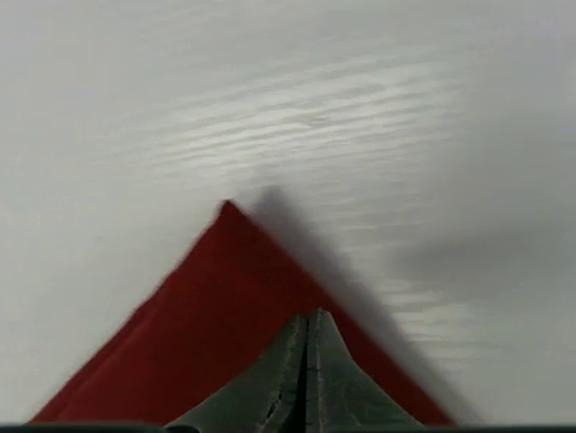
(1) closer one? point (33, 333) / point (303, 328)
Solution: Point (303, 328).
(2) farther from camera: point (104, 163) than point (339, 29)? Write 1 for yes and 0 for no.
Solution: 1
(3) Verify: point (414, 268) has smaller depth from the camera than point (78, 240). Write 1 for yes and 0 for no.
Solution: 1
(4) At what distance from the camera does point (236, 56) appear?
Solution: 180 mm.
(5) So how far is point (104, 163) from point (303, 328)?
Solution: 114 mm.
